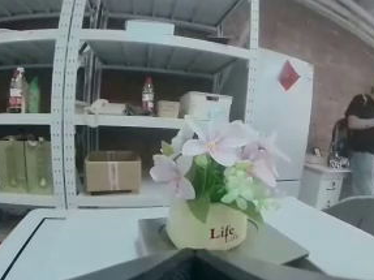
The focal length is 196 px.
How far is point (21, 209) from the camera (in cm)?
125.5
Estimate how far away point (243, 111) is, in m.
1.100
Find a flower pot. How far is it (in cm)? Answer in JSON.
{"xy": [207, 229], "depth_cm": 25.3}
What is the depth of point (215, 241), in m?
0.258
